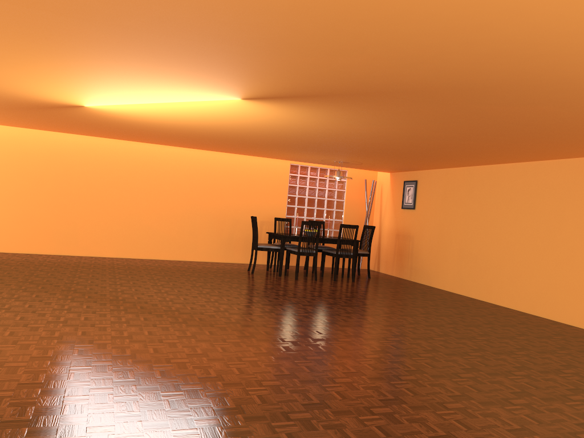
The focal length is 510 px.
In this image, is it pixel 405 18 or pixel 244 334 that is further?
pixel 244 334

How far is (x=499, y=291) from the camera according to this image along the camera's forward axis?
6.09 meters

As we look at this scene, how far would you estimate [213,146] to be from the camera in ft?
23.0

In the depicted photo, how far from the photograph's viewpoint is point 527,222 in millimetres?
5777

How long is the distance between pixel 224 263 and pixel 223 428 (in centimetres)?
598

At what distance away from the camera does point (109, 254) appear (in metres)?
7.55

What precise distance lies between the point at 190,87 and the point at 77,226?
4.66 meters

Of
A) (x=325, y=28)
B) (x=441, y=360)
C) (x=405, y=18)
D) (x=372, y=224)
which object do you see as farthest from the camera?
(x=372, y=224)

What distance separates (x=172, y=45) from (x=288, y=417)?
1.92 m

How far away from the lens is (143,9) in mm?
2158

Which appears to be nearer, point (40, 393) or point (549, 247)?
point (40, 393)

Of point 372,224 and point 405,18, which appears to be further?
point 372,224

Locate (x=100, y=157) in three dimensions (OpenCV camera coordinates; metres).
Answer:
(-2.82, -0.91, 7.44)

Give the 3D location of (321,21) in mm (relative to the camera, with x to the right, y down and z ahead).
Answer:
(123, -827, 2122)

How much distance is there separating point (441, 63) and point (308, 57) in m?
0.67

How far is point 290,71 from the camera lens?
9.52ft

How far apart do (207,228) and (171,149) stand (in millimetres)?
1363

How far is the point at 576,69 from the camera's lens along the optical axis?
2448 mm

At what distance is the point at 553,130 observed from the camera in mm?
3932

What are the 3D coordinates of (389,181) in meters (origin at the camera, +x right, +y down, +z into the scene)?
(1.67, -0.65, 8.64)

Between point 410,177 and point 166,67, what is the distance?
5.67m

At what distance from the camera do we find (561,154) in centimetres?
507

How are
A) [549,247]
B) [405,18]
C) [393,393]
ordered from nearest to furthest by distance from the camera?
[405,18] < [393,393] < [549,247]
